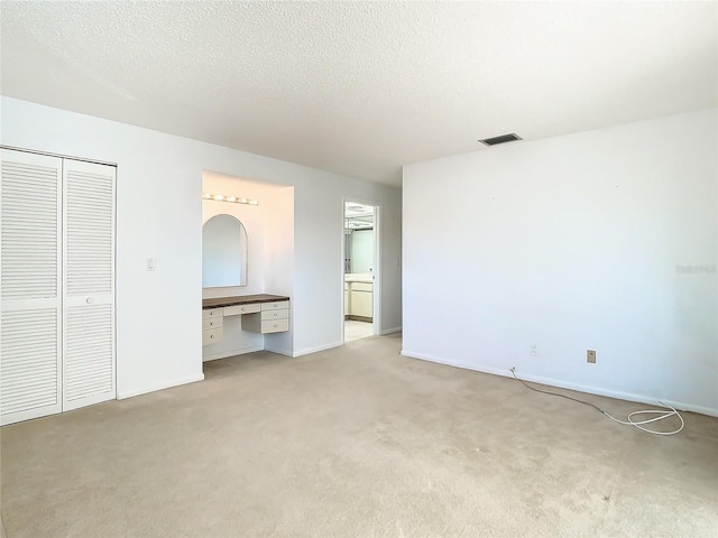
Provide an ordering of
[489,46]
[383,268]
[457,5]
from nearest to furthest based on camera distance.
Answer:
[457,5]
[489,46]
[383,268]

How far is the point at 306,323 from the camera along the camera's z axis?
16.2 feet

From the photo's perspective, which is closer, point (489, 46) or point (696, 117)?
point (489, 46)

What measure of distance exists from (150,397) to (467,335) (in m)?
3.15

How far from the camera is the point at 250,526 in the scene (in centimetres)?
173

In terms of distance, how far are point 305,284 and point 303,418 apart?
221 centimetres

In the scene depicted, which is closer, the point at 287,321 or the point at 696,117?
the point at 696,117

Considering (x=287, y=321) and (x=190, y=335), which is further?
(x=287, y=321)

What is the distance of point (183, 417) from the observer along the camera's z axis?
2920 millimetres

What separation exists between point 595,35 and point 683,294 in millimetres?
2248

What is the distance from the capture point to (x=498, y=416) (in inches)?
117

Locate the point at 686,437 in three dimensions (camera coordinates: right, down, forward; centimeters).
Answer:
(218, 112, 261)

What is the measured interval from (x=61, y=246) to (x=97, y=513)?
2.11 m

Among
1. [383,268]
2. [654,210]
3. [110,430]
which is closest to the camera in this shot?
[110,430]

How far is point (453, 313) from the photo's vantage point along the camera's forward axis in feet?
14.5

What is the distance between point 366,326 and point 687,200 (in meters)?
4.90

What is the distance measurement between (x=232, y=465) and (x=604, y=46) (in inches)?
122

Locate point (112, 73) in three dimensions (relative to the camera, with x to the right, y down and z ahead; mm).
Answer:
(-1516, -1206, 2410)

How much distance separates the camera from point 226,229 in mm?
4820

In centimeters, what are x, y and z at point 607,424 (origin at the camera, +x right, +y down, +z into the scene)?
(180, 112, 283)

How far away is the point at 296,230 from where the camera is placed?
4777mm

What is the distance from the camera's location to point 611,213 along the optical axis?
341 cm

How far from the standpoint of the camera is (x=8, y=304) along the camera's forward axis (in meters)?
2.81
